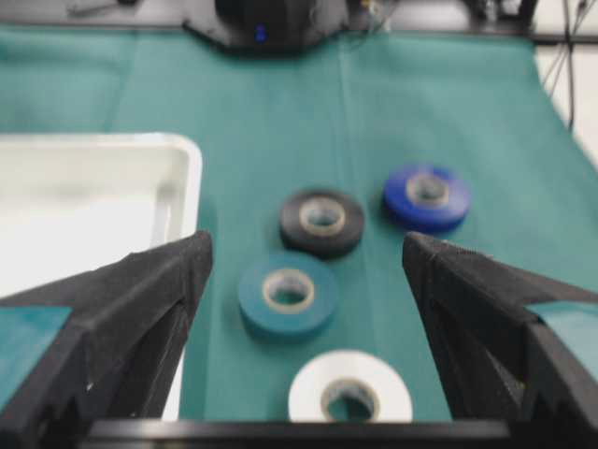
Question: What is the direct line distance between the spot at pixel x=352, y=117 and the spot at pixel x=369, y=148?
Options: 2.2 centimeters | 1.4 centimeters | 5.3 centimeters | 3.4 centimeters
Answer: 5.3 centimeters

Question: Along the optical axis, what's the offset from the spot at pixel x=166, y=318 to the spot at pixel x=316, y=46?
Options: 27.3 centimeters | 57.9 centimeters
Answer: 57.9 centimeters

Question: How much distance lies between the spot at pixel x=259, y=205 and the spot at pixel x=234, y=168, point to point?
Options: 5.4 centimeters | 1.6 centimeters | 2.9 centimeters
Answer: 5.4 centimeters

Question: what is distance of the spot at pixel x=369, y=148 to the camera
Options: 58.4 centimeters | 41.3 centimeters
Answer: 58.4 centimeters

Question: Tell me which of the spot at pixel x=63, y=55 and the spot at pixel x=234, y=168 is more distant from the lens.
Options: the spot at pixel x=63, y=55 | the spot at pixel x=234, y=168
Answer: the spot at pixel x=63, y=55

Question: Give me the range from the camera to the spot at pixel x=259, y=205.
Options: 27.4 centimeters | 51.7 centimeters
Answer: 51.7 centimeters

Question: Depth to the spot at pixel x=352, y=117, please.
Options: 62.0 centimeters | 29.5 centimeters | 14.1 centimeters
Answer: 62.0 centimeters

